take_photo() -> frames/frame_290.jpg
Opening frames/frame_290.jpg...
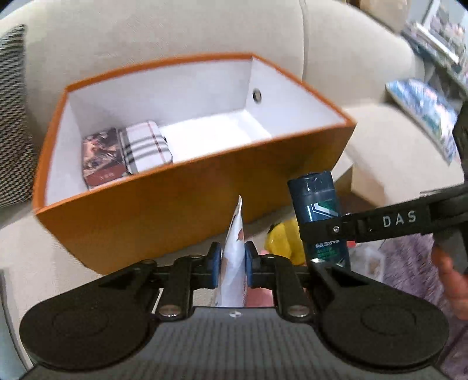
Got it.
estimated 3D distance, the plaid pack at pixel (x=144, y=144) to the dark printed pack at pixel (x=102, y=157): 6.2 centimetres
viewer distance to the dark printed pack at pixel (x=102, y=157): 25.0 centimetres
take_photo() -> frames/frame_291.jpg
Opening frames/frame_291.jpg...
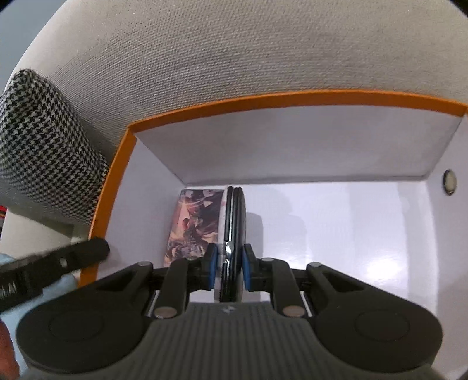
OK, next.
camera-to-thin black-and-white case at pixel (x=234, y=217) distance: 13.3 centimetres
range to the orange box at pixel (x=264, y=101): 13.2 centimetres
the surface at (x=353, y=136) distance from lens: 14.1 centimetres
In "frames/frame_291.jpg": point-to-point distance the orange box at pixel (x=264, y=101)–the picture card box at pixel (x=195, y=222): 12.6 centimetres
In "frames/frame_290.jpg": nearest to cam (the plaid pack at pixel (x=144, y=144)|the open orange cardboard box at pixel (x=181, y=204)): the open orange cardboard box
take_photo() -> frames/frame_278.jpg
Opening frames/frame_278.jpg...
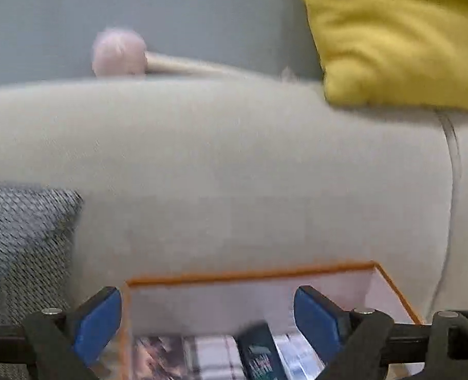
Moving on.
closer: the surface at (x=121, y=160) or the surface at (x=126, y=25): the surface at (x=121, y=160)
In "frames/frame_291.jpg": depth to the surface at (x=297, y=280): 8.7 centimetres
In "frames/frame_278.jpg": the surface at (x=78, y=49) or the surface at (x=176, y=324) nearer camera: the surface at (x=176, y=324)
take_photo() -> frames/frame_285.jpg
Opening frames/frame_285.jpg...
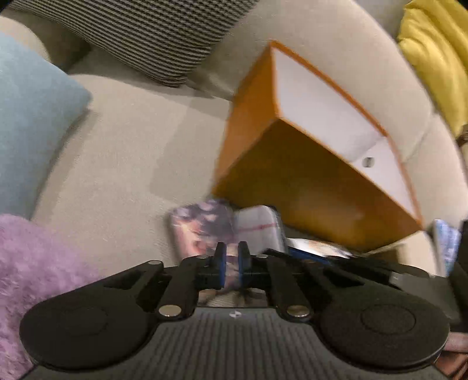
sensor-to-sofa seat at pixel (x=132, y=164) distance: 18.6 centimetres
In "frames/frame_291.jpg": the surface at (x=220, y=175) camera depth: 22.5 centimetres
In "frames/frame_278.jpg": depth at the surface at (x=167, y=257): 39.2 centimetres
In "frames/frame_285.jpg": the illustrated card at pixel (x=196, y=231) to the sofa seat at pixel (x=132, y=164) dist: 8.8 centimetres
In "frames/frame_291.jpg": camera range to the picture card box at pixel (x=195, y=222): 20.6 centimetres
